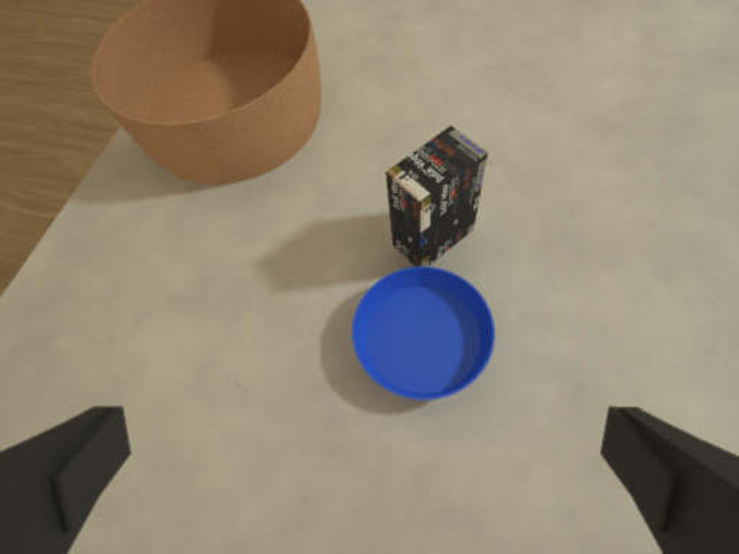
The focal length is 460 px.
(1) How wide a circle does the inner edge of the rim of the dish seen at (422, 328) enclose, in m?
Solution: 0.081 m
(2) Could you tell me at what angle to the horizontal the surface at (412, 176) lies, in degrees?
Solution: 0 deg
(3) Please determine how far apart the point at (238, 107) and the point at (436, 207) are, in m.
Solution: 0.226 m
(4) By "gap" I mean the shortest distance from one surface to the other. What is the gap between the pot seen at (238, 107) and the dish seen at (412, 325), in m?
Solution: 0.135 m
